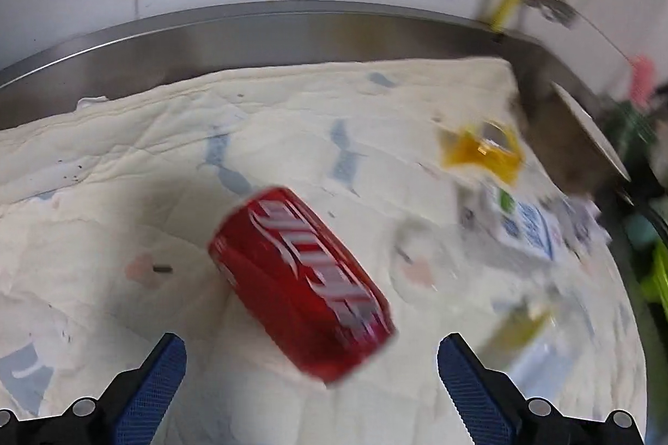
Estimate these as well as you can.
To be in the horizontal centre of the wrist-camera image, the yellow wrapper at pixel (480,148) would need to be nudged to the left.
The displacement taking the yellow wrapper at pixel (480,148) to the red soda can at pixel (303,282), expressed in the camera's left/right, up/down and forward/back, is 176 mm left, 116 mm down and 138 mm back.
